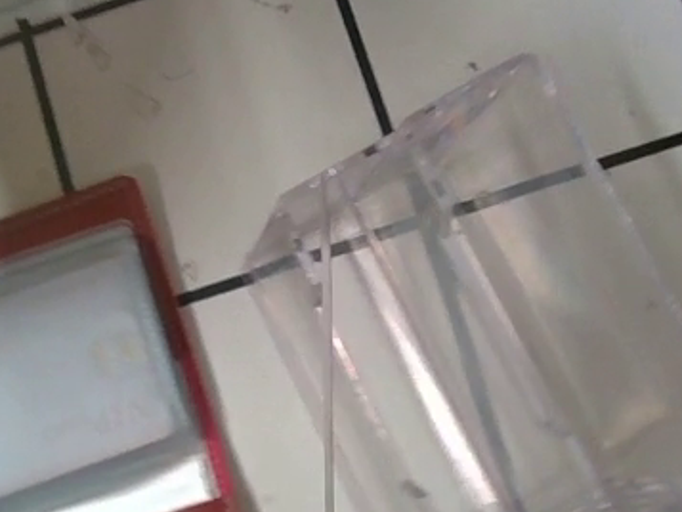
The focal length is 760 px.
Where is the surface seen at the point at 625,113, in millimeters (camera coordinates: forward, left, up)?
(233, -85, 42)

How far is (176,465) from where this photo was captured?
0.700 ft

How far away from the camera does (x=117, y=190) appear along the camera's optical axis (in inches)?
9.02

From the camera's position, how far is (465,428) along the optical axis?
217mm

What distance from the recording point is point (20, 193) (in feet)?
0.772

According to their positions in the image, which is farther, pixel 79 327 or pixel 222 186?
pixel 222 186

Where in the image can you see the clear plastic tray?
(524,320)

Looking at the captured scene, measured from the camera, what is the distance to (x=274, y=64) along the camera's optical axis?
24.0 cm

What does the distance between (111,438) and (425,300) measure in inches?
3.87

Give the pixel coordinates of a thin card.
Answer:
(329, 415)

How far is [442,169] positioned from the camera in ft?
0.758

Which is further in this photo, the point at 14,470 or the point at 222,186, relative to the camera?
the point at 222,186

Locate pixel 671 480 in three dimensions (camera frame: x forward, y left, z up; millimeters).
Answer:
(210, -93, -63)

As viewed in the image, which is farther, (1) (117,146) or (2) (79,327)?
(1) (117,146)

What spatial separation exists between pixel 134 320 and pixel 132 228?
1.16 inches

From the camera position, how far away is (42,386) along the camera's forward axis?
0.209m

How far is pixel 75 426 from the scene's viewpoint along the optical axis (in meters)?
0.207

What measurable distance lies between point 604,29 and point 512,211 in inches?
2.52
